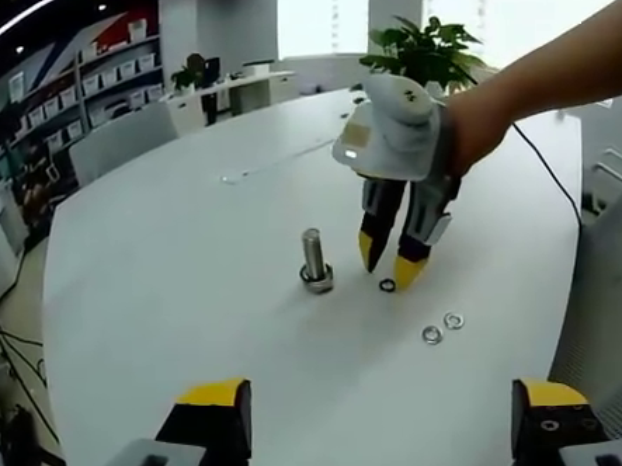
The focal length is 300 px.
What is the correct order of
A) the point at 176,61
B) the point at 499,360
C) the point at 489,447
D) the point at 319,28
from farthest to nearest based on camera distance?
the point at 176,61 → the point at 319,28 → the point at 499,360 → the point at 489,447

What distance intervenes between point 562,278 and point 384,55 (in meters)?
0.87

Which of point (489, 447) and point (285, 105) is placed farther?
point (285, 105)

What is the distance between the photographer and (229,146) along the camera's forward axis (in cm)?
78.0

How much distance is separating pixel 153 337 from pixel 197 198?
1.028 ft

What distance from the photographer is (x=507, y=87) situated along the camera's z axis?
0.633ft

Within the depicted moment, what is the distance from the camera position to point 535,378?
0.589 feet

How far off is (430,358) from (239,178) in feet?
1.58

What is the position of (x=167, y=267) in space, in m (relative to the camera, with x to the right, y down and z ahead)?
(-0.199, 0.042, 0.374)

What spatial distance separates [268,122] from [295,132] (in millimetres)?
194

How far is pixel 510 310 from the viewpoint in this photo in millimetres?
246

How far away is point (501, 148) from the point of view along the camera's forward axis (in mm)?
647

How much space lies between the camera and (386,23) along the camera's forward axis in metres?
2.62

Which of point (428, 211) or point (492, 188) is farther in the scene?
point (492, 188)

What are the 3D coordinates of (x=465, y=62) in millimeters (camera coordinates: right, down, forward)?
(474, -585, 772)

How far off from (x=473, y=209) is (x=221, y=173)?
50.3 cm

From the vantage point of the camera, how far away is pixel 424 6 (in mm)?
2206

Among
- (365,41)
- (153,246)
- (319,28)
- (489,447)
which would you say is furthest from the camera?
(319,28)

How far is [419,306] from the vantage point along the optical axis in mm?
271

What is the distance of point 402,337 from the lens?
0.25 metres

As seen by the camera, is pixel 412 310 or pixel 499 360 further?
pixel 412 310

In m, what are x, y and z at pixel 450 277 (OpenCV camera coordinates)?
(0.152, 0.048, 0.299)

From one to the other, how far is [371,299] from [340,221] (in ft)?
0.50
